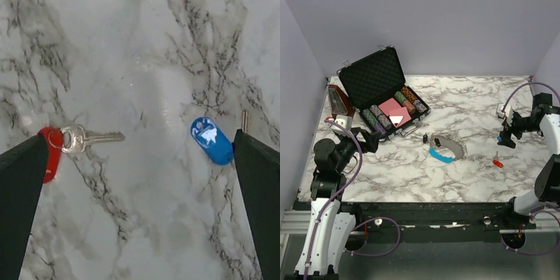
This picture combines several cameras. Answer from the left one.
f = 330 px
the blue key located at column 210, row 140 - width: 2.2 cm
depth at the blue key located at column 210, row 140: 28.3 cm
